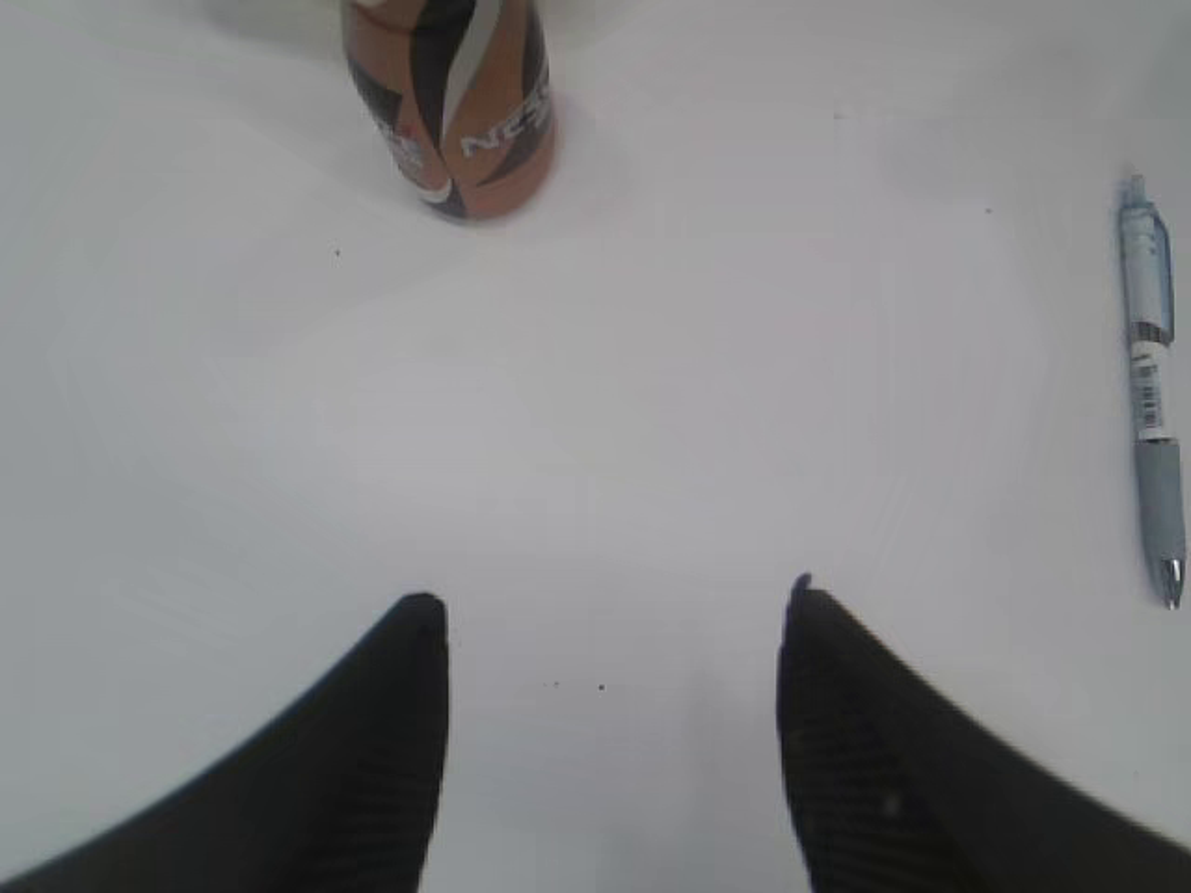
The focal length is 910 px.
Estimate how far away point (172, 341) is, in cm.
32.8
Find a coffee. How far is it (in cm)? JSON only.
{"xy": [456, 112], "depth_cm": 25.5}
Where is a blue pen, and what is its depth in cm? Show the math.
Location: (1154, 419)
Edge pixels: (1139, 175), (1169, 607)
Span in pixels = √((1169 - 1139)² + (607 - 175)²) = 433 px
True span ≈ 15.2 cm
Depth = focal length · true span / span in pixels = 910 · 15.2 / 433 = 31.9 cm
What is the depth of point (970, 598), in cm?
31.1
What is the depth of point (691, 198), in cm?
33.5
